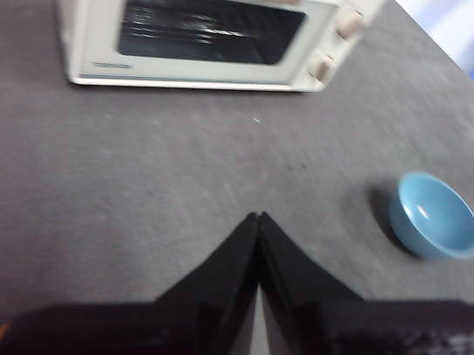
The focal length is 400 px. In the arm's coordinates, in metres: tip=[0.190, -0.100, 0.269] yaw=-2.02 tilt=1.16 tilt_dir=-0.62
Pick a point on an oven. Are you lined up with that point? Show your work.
Oven: pixel (207, 28)
Where the gripper would land if it went straight down: below the picture
Error right in the picture ≈ -0.010 m
Error up in the picture ≈ 0.354 m
Picture right, in the arm's axes = (cos(yaw), sin(yaw)) = (cos(-2.02), sin(-2.02)) = (-0.434, -0.901)
Picture up, in the arm's axes = (-sin(yaw), cos(yaw)) = (0.901, -0.434)
Move = error right · picture right + error up · picture up = -0.010 · (-0.434, -0.901) + 0.354 · (0.901, -0.434) = (0.323, -0.145) m
New position = tip + move = (0.190, -0.100) + (0.323, -0.145) = (0.513, -0.245) m
Length of the move = √(0.323² + (-0.145)²) = 0.354 m
Lined up (within 0.02 m)? 0.354 ≥ 0.02, so no
